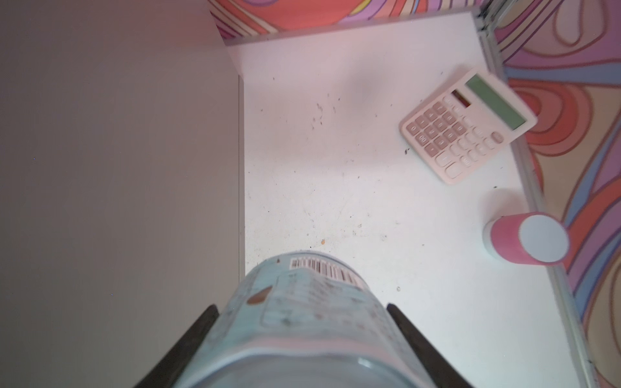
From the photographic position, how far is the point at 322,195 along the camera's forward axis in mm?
363

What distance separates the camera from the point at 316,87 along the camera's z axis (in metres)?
0.409

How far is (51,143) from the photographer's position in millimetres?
100

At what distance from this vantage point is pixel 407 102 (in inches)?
15.16

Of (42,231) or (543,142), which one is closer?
(42,231)

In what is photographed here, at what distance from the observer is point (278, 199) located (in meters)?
0.368

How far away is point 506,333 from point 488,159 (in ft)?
0.759

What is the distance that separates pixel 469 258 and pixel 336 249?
7.69 inches

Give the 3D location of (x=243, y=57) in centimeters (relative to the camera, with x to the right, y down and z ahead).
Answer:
(-11.0, -25.7, 43.8)

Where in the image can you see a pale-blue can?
(302, 319)

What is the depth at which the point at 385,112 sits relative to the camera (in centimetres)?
38.5

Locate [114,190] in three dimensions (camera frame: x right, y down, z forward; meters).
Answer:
(-0.111, -0.002, 0.131)

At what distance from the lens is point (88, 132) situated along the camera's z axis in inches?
4.65

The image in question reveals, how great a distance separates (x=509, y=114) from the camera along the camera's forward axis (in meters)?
0.326

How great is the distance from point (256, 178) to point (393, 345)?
34.0cm

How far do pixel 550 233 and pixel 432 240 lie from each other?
12.6 centimetres

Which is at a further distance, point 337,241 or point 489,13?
point 489,13

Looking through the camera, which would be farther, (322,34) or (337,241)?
(322,34)
